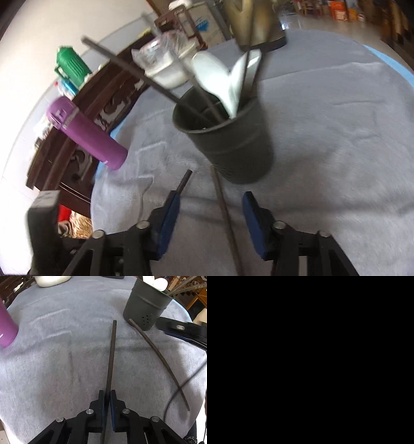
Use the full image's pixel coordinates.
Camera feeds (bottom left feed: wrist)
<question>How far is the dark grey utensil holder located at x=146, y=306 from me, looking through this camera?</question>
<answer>0.135 m.</answer>
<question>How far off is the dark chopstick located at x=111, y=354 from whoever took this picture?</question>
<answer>0.150 m.</answer>
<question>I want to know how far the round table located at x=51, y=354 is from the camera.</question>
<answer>0.135 m.</answer>
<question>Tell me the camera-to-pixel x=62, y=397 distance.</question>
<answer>0.113 m.</answer>
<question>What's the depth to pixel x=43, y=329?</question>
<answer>0.153 m.</answer>
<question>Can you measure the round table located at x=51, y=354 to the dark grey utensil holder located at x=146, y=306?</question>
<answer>0.176 m.</answer>
